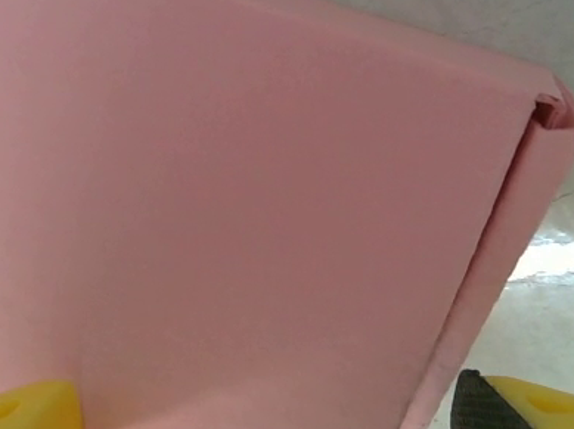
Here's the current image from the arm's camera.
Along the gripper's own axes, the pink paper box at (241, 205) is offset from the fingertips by 0.2 inches to the left, 1.4 inches up and 0.1 inches forward.
